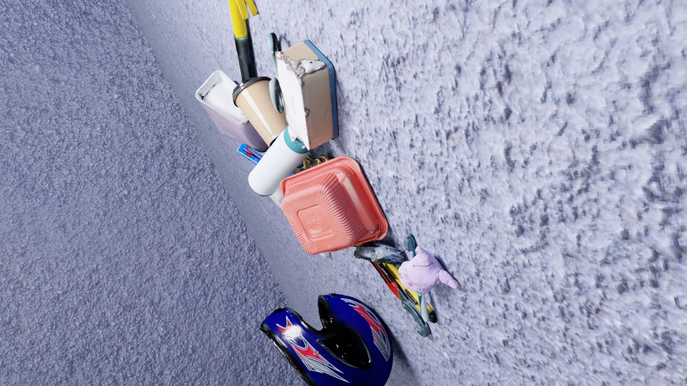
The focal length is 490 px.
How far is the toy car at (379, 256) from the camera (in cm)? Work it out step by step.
Edge pixels: (355, 249), (405, 259)
True span across the view ≈ 9.3 cm
Apparent span = √((405 - 355)² + (259 - 249)²) = 51 px
Depth = focal length · true span / apparent span = 490 · 9.3 / 51 = 89.4 cm
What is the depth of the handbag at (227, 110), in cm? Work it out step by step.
Edge pixels: (209, 75), (264, 151)
True span across the view ≈ 22.1 cm
Apparent span = √((264 - 209)² + (151 - 75)²) = 94 px
Depth = focal length · true span / apparent span = 490 · 22.1 / 94 = 115.2 cm
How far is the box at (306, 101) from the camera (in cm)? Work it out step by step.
Edge pixels: (300, 42), (319, 145)
True span across the view ≈ 17.0 cm
Apparent span = √((319 - 300)² + (145 - 42)²) = 105 px
Depth = focal length · true span / apparent span = 490 · 17.0 / 105 = 79.3 cm
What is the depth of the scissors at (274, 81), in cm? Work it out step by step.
Edge pixels: (273, 33), (277, 111)
True span across the view ≈ 14.0 cm
Apparent span = √((277 - 273)² + (111 - 33)²) = 78 px
Depth = focal length · true span / apparent span = 490 · 14.0 / 78 = 87.9 cm
